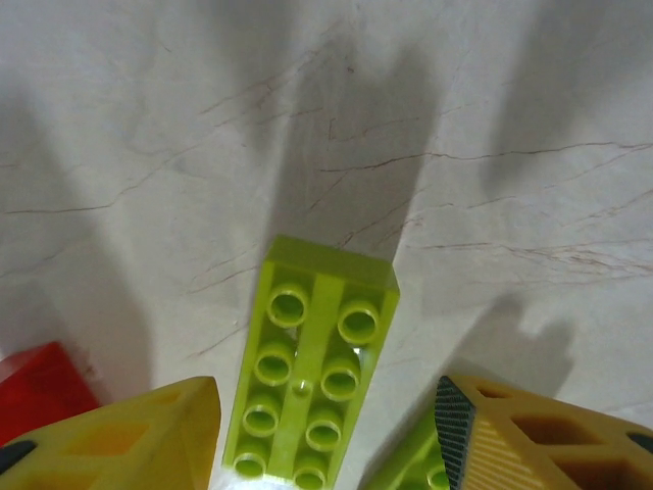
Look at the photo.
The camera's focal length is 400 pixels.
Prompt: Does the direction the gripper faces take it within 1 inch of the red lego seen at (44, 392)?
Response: No.

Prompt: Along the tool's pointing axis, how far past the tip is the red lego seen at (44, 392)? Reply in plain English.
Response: Along the gripper's pointing direction, the red lego seen at (44, 392) lies ahead of the fingertips by 1.4 centimetres.

